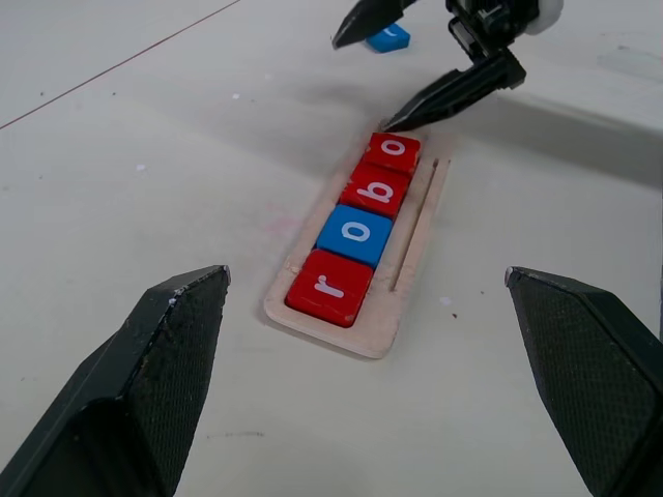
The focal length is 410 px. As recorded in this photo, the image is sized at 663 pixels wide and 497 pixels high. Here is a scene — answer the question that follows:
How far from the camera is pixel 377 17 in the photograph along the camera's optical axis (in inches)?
10.25

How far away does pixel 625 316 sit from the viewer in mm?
70

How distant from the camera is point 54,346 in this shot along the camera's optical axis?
15.7 centimetres

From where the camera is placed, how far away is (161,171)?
22.4cm

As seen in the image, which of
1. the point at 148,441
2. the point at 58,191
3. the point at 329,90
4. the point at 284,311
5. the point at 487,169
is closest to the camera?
the point at 148,441

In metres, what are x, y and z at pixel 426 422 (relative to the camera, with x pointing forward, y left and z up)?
(0.153, -0.036, -0.065)

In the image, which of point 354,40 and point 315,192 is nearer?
point 315,192

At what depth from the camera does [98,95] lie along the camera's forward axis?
26.2cm

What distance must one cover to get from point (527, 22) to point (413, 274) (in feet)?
0.52

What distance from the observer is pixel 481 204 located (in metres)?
0.23

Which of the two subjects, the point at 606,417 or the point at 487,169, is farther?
the point at 487,169

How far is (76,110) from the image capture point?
0.25 m

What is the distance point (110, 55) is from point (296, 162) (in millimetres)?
177

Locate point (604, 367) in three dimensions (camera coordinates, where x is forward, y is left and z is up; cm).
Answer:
(6.7, -4.6, -1.9)

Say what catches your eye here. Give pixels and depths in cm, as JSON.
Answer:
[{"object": "blue block", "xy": [390, 38], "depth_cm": 33.3}]

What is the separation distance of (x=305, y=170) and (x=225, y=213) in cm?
5.5

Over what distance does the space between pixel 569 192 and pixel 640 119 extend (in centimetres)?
12.2

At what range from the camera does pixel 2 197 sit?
202mm
